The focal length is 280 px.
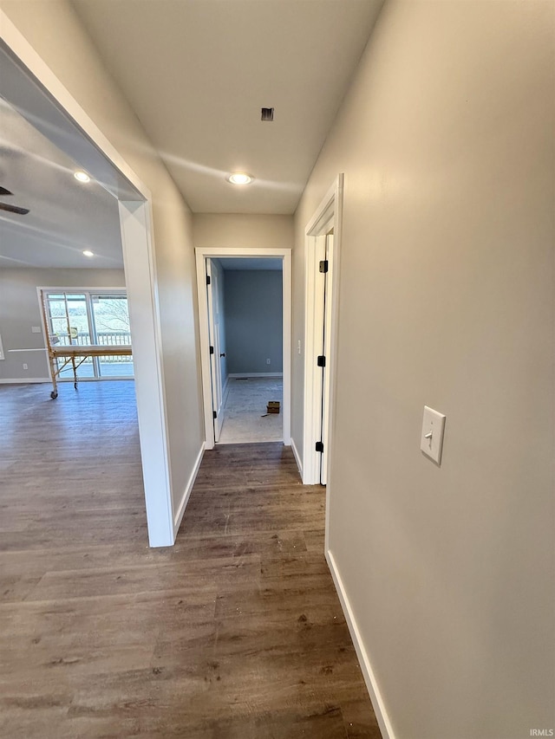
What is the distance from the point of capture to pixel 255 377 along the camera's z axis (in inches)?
251

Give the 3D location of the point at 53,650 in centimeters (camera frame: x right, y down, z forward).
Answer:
(-99, 124, 126)

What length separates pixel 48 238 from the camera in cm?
389

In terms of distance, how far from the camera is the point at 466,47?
21.8 inches

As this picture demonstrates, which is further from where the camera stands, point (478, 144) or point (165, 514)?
point (165, 514)

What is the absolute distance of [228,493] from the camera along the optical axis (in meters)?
2.35

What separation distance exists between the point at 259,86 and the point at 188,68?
295 millimetres

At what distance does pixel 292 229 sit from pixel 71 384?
5930 mm

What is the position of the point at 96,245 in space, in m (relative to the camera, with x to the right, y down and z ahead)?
(-2.72, -1.86, 4.27)

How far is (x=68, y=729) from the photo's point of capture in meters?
1.01

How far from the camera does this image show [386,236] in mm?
911

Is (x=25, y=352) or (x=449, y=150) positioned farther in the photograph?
(x=25, y=352)

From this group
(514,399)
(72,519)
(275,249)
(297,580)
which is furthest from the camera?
(275,249)

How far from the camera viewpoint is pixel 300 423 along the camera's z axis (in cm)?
265

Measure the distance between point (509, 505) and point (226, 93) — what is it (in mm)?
1774

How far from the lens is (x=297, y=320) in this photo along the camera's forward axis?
264cm

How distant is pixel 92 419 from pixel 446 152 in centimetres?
473

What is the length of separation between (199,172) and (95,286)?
202 inches

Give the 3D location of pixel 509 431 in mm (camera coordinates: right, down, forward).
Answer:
(405, 108, 496)

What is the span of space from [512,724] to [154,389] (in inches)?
65.2

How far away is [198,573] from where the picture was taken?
162 centimetres

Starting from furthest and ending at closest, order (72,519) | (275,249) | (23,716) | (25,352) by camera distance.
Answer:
(25,352) > (275,249) > (72,519) > (23,716)

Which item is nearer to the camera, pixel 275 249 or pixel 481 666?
pixel 481 666
